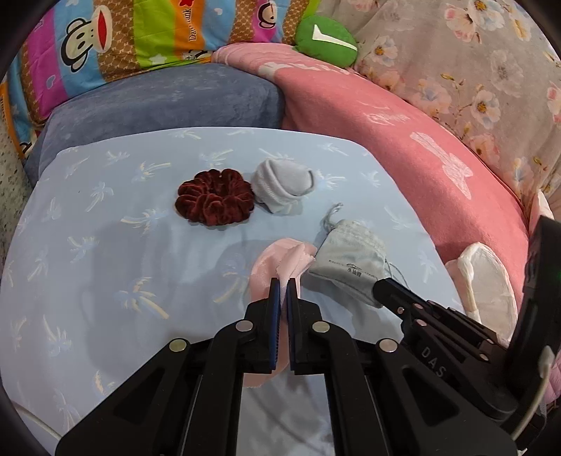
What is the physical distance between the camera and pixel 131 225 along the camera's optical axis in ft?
0.608

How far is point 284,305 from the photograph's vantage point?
0.109 m

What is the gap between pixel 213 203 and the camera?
0.636 feet

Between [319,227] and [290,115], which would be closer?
[319,227]

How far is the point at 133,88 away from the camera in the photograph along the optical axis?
0.407 metres

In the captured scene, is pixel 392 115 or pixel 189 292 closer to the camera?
pixel 189 292

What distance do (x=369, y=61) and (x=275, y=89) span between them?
68.9 centimetres

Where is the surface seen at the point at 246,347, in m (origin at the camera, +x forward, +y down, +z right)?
(0.071, 0.044, -0.015)

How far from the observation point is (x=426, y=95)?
71.8 cm

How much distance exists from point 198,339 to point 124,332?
6.8cm

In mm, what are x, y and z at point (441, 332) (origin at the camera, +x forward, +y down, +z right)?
(91, 60, 91)

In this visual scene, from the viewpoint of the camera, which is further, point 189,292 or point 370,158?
point 370,158

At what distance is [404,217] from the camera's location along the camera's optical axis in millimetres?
302

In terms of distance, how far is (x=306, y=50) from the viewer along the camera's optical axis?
81.3 cm

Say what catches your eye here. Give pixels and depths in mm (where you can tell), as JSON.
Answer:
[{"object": "grey drawstring pouch", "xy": [351, 267], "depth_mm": 164}, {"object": "rolled grey sock", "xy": [283, 184], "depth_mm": 209}, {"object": "dark red velvet scrunchie", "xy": [215, 201], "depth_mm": 195}, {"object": "blue-grey cushion", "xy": [158, 102], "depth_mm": 371}, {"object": "pink blanket", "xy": [403, 147], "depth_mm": 394}, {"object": "striped monkey-print quilt", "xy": [123, 39]}]

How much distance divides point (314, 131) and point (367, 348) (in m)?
0.574

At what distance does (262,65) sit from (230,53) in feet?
0.718

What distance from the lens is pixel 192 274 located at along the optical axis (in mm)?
177
